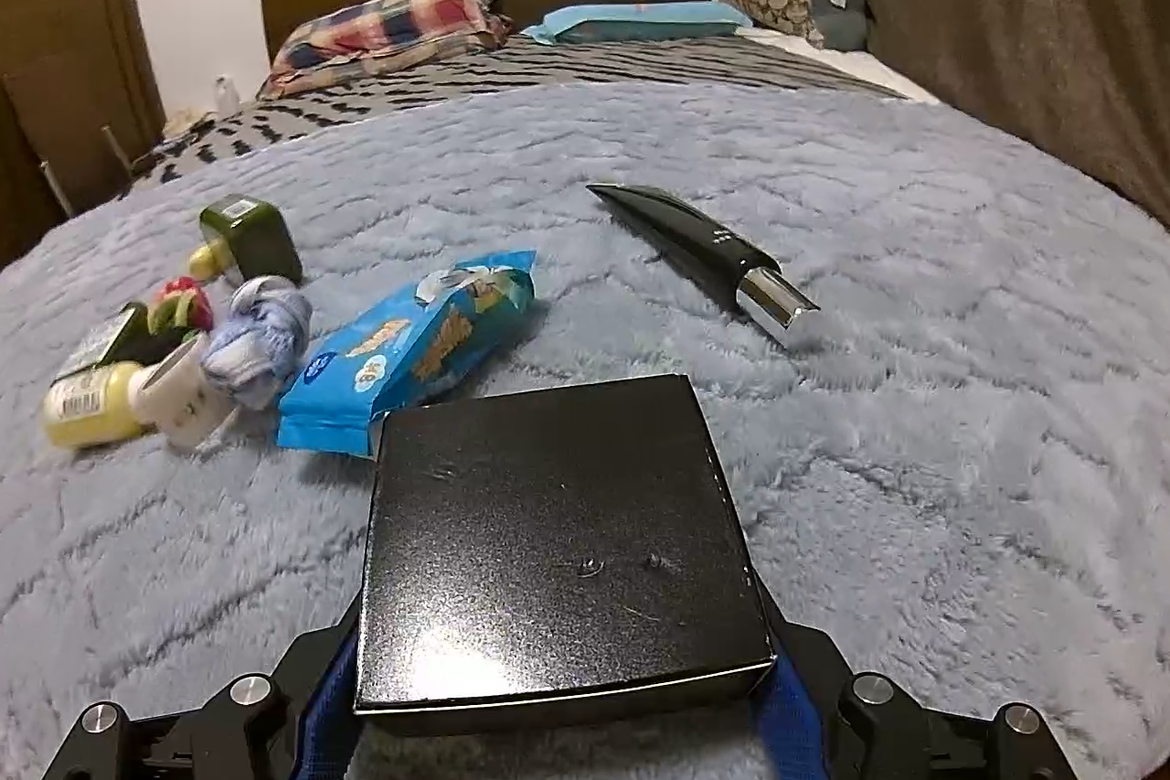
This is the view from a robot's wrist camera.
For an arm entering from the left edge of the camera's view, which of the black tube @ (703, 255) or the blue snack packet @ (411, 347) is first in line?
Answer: the blue snack packet
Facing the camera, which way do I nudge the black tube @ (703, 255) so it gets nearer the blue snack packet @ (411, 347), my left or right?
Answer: right
